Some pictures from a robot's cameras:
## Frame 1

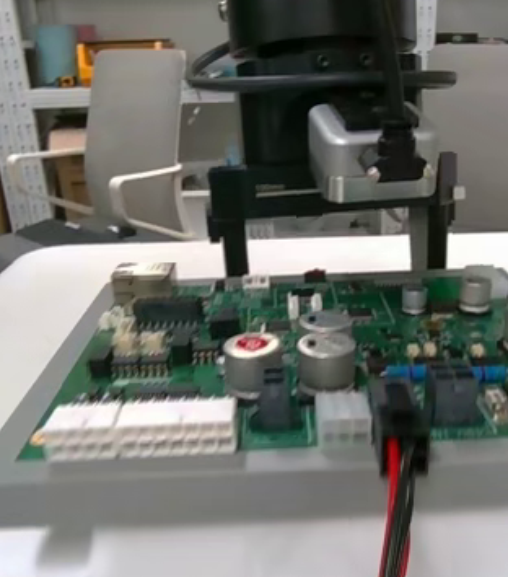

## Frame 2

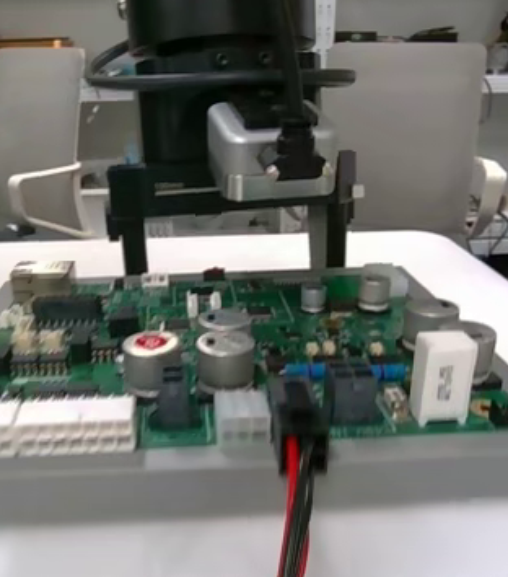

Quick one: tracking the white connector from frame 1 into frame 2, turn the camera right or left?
left
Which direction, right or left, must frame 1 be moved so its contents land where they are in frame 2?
left
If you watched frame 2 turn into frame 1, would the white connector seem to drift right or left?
right
